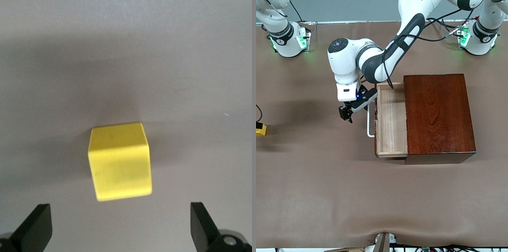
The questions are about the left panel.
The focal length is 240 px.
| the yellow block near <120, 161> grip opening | 1.9 inches |
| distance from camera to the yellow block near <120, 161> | 7.4 inches |
